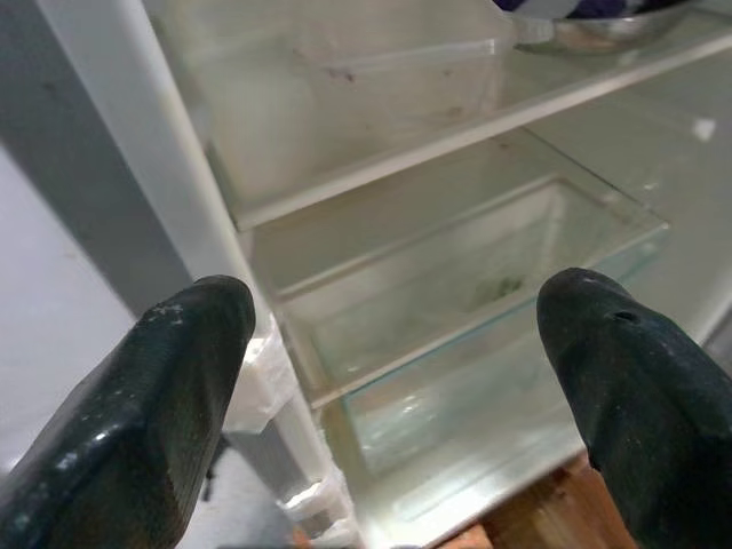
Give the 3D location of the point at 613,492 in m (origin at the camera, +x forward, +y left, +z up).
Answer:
(0.076, -0.040, -0.036)

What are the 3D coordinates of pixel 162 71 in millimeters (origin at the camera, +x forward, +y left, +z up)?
(119, 52, 52)

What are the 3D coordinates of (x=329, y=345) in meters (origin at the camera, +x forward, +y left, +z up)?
(0.476, 0.038, -0.072)

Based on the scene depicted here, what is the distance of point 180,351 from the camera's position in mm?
68

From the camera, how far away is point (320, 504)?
31.9 cm

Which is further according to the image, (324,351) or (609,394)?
(324,351)

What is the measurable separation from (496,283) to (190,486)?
0.452m

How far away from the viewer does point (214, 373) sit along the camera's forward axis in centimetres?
8.0

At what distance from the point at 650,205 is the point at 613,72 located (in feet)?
0.654

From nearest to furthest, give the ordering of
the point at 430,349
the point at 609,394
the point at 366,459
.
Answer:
the point at 609,394 → the point at 430,349 → the point at 366,459

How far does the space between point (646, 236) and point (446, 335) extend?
0.784ft

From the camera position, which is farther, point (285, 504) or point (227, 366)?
point (285, 504)

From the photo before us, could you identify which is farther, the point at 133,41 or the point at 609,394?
the point at 133,41

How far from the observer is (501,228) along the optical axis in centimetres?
52.8

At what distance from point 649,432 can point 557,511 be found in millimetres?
731

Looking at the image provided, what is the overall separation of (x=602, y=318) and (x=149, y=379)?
7.0 cm

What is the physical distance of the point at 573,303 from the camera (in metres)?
0.086

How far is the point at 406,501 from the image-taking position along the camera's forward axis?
0.536 m

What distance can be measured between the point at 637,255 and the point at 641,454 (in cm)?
48.4

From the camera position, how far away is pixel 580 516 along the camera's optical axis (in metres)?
0.626

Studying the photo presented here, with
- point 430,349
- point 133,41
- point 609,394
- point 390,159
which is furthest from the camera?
point 430,349

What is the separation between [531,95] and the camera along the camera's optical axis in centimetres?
30.6

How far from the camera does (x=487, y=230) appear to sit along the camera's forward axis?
1.734ft
